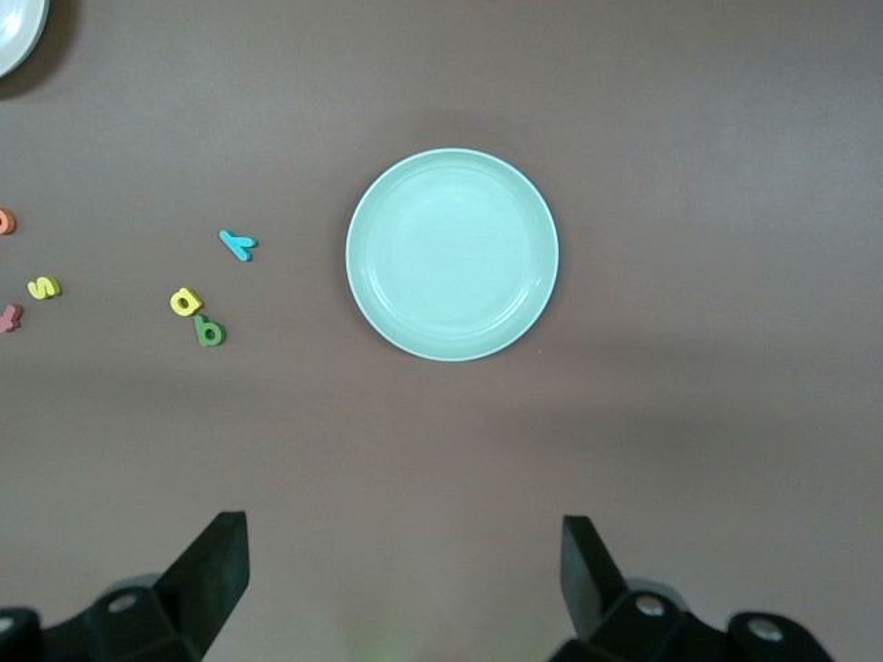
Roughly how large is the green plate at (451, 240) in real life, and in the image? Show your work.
True size ≈ 19.8 cm
Edge pixels: (346, 255), (558, 255)
Apparent size = 558 - 346 = 212 px
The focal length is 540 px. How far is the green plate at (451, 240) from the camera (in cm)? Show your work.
Distance = focal length × true size / apparent size = 540 × 19.8 / 212 = 50.4 cm
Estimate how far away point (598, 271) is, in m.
0.527
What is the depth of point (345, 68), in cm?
48.6
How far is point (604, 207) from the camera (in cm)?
51.3
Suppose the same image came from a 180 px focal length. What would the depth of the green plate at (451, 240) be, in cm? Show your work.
Distance = focal length × true size / apparent size = 180 × 19.8 / 212 = 16.8 cm
